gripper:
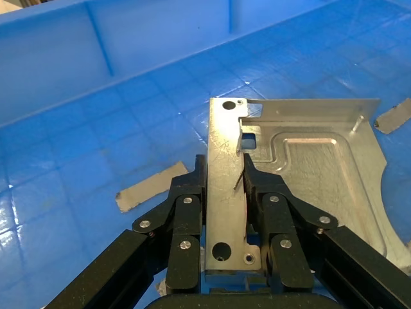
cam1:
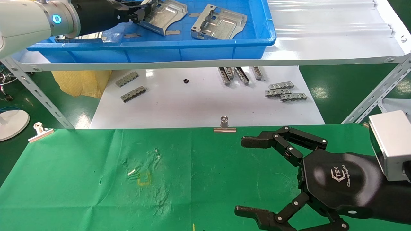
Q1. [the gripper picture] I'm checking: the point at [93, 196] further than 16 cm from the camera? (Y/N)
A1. Y

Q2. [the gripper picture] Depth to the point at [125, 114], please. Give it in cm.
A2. It's 31.9 cm away.

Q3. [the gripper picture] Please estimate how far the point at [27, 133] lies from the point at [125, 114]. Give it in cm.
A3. They're about 11.0 cm apart.

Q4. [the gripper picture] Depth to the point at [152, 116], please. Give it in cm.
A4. Its depth is about 31.4 cm.

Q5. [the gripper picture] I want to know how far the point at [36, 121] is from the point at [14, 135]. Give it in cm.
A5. Around 2.8 cm.

